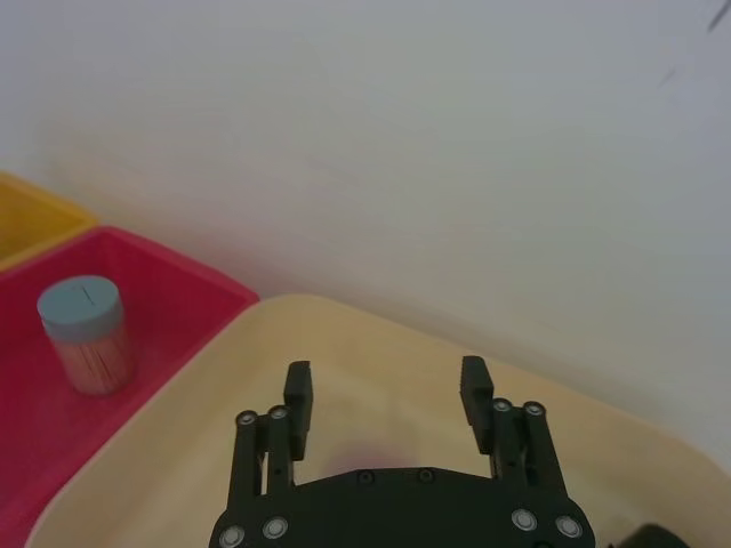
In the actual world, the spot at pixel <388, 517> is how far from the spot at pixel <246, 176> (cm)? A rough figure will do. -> 32 cm
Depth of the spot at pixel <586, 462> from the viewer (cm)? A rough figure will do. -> 30 cm
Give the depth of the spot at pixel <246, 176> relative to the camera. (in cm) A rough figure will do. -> 37 cm
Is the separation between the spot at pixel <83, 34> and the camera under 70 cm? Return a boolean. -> true
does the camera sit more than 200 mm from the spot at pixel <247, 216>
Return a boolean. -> true
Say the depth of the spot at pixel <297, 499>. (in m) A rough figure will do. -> 0.11 m
